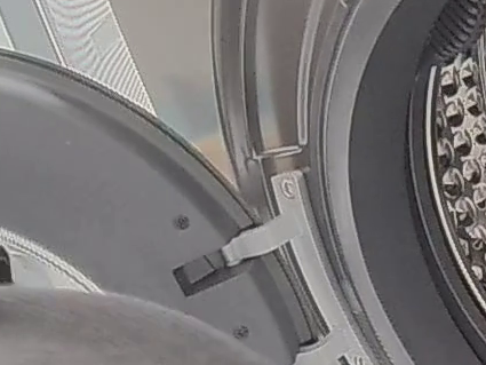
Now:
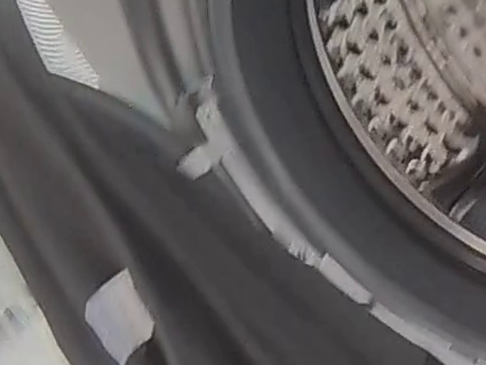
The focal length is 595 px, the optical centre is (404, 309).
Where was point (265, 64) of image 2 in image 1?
[374, 142]
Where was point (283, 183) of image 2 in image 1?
[360, 283]
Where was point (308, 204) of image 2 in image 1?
[385, 313]
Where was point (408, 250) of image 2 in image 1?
out of view
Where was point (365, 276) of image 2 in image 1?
out of view
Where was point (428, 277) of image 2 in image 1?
out of view
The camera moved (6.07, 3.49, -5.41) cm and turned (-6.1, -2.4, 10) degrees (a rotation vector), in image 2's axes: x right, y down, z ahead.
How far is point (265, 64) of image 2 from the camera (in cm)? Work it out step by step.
In image 1: (374, 142)
Lens distortion: too large to triangulate
Depth by eye ≈ 32.4 cm
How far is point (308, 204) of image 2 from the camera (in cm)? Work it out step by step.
In image 1: (385, 313)
Lens distortion: small
With the camera's turn undone = (385, 313) rotated by (6.1, 2.4, -10) degrees = (405, 251)
Shift in x = 405 − 308 = 97 px
Pixels from centre = 405 − 404 = 1 px
Depth = (focal length × move right − pixels from centre × move ahead) ÷ shift = (595 × 6.07 − 1 × (-5.41)) ÷ 97 = (3611.65 − (-5.41)) ÷ 97 = 3617.06 ÷ 97 = 37.3 cm
